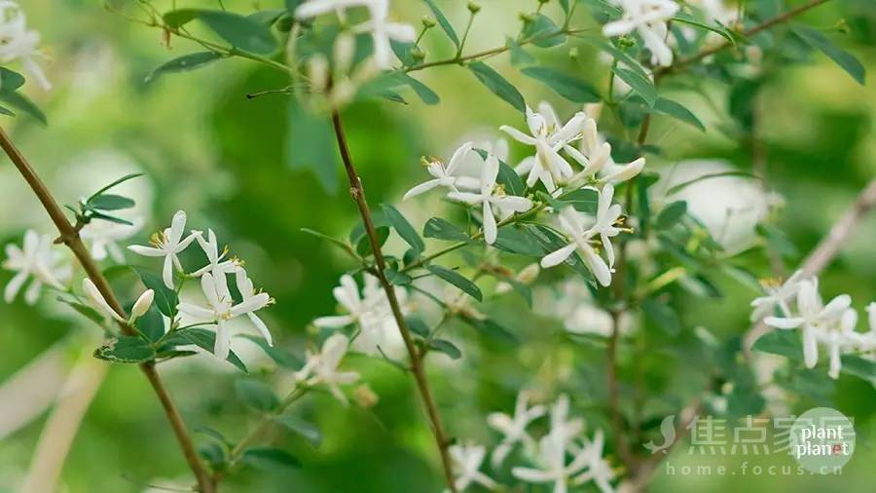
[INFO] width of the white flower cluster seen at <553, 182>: 5.3 centimetres
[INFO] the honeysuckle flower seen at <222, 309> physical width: 2.3 centimetres
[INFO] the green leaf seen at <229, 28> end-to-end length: 2.7 centimetres
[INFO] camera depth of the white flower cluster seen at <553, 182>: 40.3 centimetres
